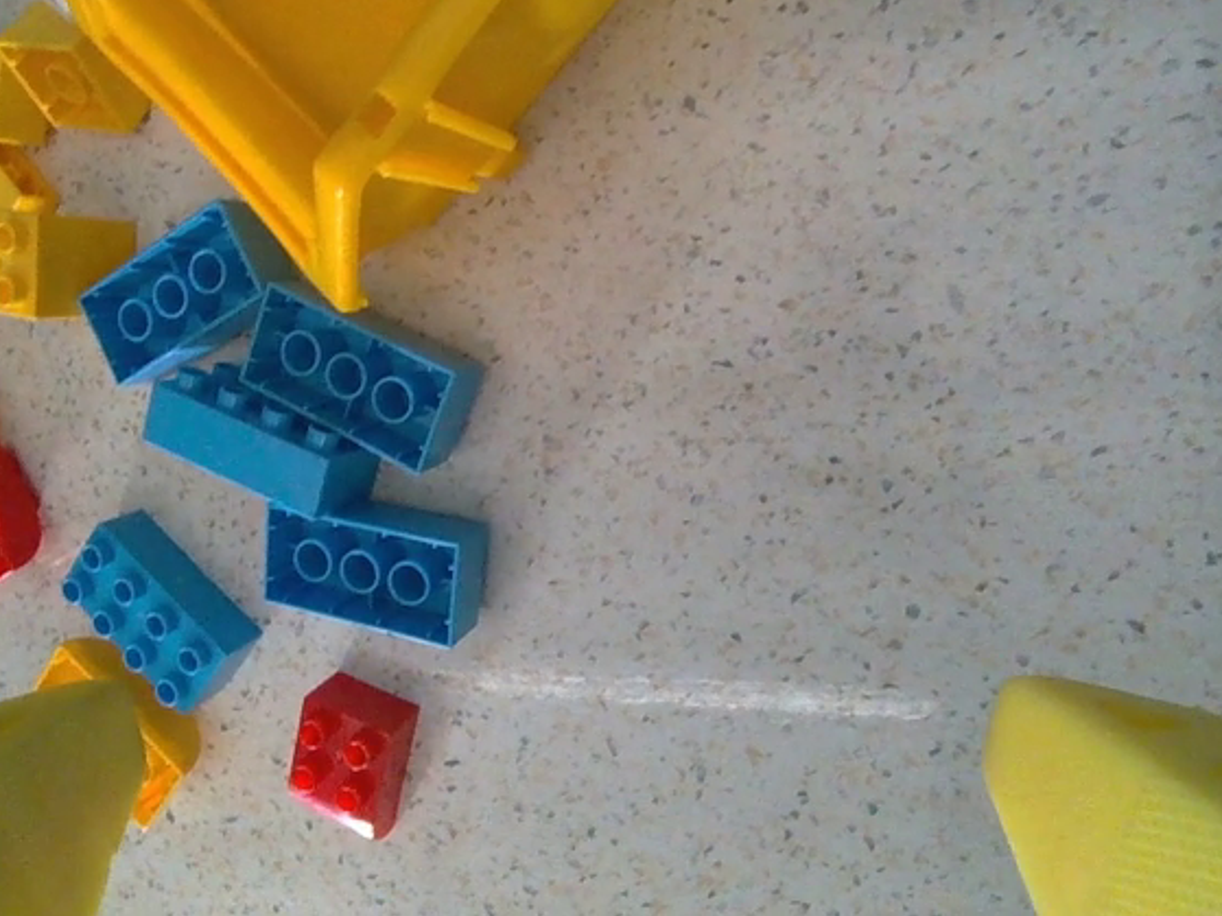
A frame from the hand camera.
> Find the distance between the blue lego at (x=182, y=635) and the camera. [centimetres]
It's about 28 centimetres away.
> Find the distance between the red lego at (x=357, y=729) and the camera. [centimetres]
It's about 26 centimetres away.
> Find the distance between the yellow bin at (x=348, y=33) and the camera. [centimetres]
It's about 25 centimetres away.
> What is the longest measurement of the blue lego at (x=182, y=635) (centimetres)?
Probably 6 centimetres.
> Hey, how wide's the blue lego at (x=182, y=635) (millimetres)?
Around 35 millimetres, I'd say.
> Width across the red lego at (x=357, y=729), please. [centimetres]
Just about 3 centimetres.
